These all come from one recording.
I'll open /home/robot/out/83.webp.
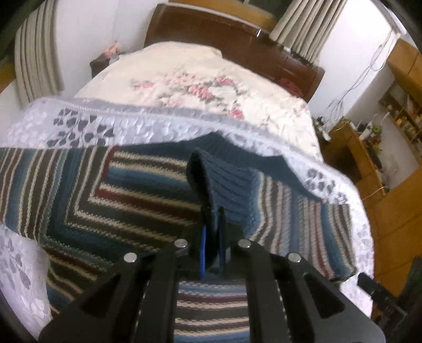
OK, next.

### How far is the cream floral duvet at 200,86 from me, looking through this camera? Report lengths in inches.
Around 33.7in

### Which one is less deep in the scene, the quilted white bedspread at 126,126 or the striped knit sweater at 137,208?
The striped knit sweater

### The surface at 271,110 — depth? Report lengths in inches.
Around 40.0in

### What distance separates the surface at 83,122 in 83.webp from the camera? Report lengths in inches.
Around 10.6in

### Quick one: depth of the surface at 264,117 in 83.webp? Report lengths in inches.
Around 36.6in

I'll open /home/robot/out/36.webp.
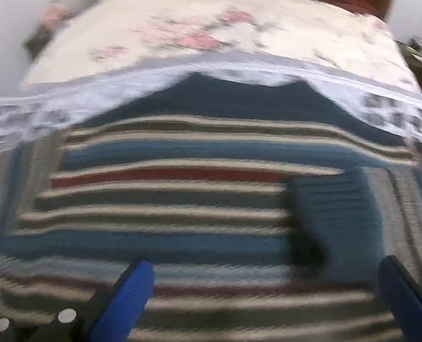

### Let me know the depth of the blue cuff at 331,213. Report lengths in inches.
Around 8.6in

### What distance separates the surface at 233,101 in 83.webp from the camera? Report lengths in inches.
Around 33.8in

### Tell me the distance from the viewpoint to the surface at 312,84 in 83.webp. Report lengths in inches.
Around 50.9in

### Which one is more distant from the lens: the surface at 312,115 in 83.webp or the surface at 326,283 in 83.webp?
The surface at 312,115 in 83.webp

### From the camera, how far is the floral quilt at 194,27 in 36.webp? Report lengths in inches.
Around 37.9in

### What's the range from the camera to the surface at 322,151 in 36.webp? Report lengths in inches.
Around 10.0in

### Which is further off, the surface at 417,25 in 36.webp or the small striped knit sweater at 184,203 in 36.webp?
The surface at 417,25 in 36.webp

